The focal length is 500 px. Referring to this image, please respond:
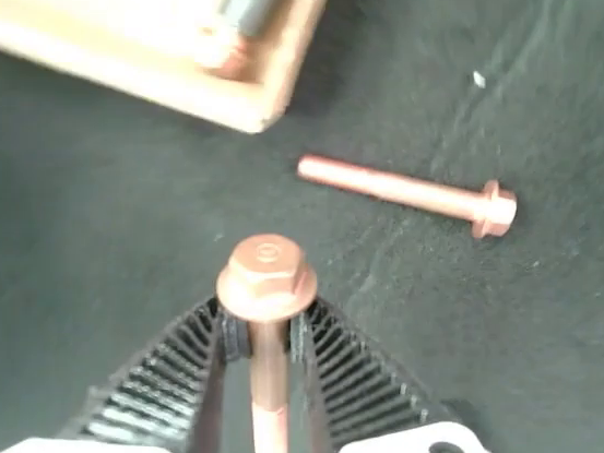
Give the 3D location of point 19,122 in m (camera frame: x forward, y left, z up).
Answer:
(0.173, 0.097, 0.036)

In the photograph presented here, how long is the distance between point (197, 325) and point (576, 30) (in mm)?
136

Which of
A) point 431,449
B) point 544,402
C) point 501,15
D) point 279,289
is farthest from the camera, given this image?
point 544,402

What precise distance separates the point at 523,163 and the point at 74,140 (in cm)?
14.9

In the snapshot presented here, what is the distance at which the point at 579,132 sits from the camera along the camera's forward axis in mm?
156

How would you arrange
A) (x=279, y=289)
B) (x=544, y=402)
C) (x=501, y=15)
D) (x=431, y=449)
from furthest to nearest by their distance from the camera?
(x=544, y=402)
(x=501, y=15)
(x=279, y=289)
(x=431, y=449)

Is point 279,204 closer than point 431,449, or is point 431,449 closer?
point 431,449

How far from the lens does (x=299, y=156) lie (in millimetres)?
164

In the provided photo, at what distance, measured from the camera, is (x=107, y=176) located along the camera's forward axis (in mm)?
173

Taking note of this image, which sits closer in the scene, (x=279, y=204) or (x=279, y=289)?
(x=279, y=289)

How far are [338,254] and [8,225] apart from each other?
0.12m

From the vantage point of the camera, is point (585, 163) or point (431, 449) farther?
point (585, 163)

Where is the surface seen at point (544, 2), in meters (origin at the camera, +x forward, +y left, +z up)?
(0.144, -0.070, 0.065)

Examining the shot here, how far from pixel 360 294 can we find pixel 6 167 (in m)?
0.13

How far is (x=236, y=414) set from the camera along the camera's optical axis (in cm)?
20.6

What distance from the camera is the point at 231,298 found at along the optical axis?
0.11 meters

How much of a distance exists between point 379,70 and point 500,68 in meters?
0.04

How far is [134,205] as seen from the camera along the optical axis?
175mm

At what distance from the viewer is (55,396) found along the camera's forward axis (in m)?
0.21

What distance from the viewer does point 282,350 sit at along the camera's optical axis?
12.0 centimetres

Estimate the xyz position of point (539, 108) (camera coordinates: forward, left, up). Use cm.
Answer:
(15.3, -7.3, 3.6)

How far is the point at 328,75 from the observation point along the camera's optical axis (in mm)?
156

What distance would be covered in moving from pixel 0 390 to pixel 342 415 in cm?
18.8
